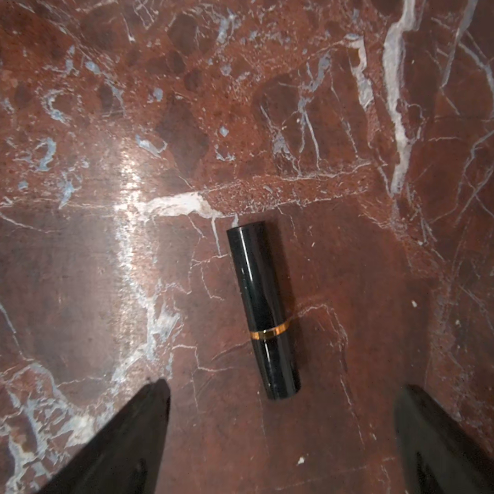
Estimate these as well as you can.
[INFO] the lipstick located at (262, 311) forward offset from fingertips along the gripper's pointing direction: 1.9 inches
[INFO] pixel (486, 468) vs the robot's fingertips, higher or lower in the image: lower
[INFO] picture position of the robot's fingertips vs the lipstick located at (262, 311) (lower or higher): lower
